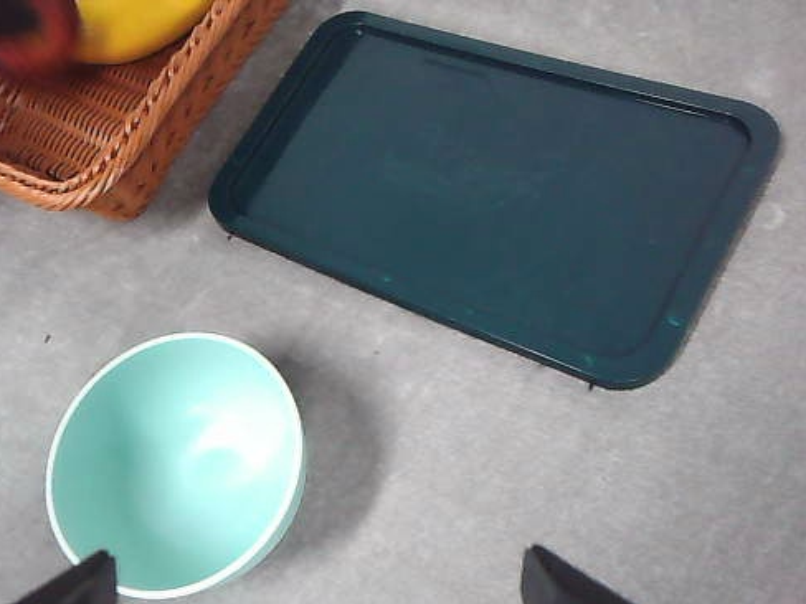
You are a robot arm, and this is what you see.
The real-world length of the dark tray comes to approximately 10.6 inches.
